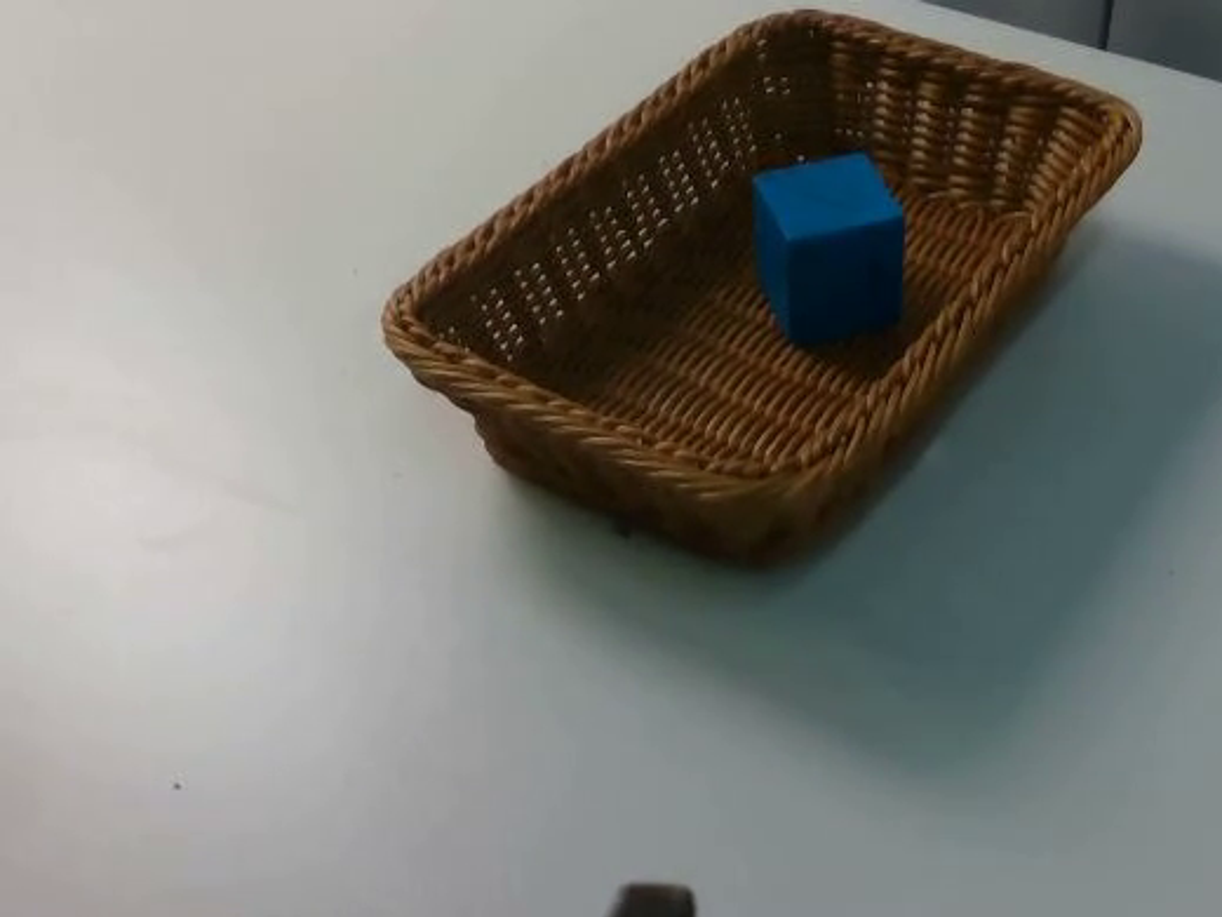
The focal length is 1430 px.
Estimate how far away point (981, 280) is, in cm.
52.5
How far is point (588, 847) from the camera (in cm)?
44.5
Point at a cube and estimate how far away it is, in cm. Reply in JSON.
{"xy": [828, 243], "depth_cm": 55.2}
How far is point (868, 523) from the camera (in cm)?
53.5
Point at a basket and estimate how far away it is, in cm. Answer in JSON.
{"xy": [616, 438], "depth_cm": 47.3}
